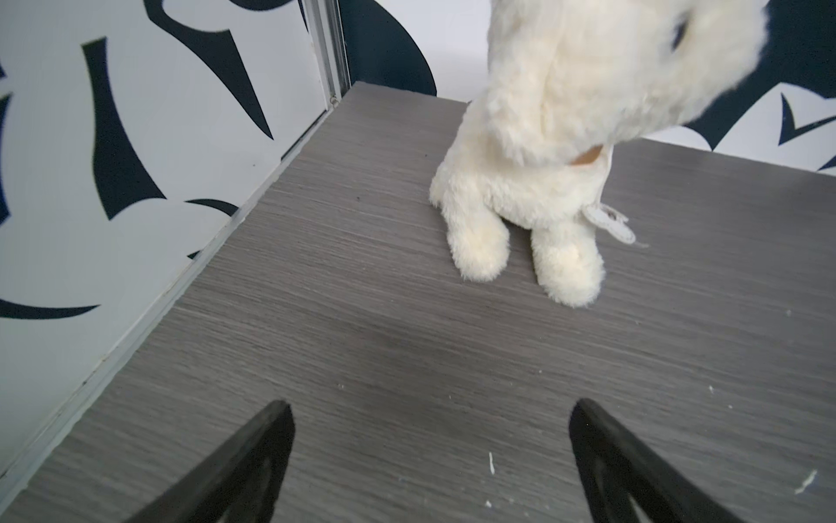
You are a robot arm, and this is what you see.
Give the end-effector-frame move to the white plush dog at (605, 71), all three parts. right 2.4 inches, up 3.7 inches and forward 2.1 inches
